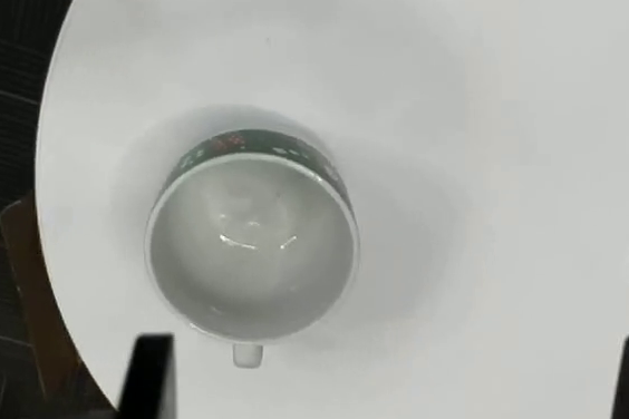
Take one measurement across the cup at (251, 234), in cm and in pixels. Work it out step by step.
Actual size ≈ 12.2 cm
Opposite edges: (174, 167), (333, 306)
Size in pixels = sqrt((333 - 174)^2 + (306 - 167)^2) = 211 px
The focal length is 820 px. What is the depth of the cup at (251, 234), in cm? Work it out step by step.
Depth = focal length * actual size / size in pixels = 820 * 12.2 / 211 = 47.4 cm
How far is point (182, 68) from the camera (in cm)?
48.9
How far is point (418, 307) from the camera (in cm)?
55.9
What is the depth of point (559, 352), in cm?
57.4
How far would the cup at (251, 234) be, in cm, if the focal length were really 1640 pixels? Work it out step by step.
Depth = focal length * actual size / size in pixels = 1640 * 12.2 / 211 = 94.8 cm
